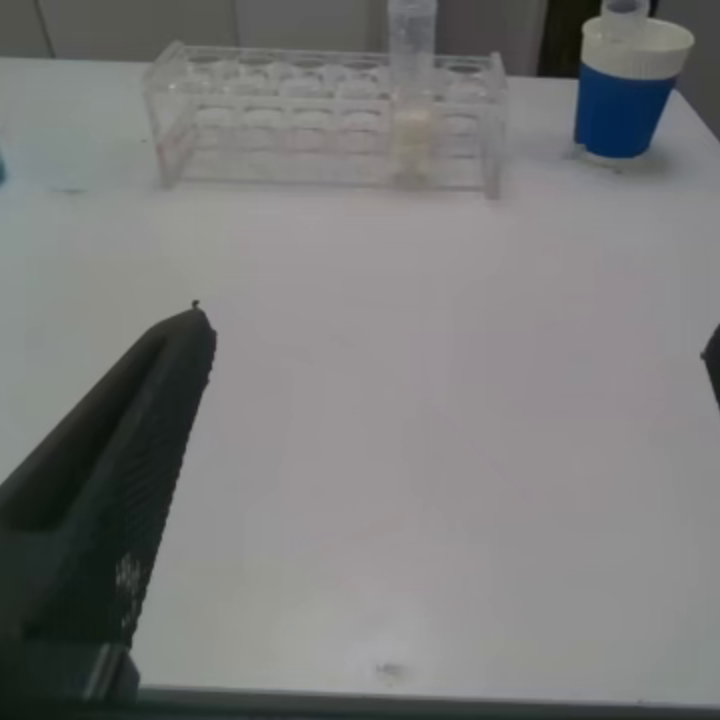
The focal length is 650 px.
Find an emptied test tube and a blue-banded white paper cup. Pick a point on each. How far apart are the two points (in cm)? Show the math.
Emptied test tube: pixel (407, 149), depth ≈ 44.8 cm
Blue-banded white paper cup: pixel (631, 71), depth ≈ 44.6 cm
Difference in the image plane ≈ 16.4 cm
Depth difference = 44.8 − 44.6 = 0.2 cm
Distance = √(difference in the image plane² + depth difference²) = √(16.4² + 0.2²) = 16.4 cm
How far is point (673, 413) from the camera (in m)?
0.309
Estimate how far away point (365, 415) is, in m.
0.303
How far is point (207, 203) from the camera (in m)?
0.441
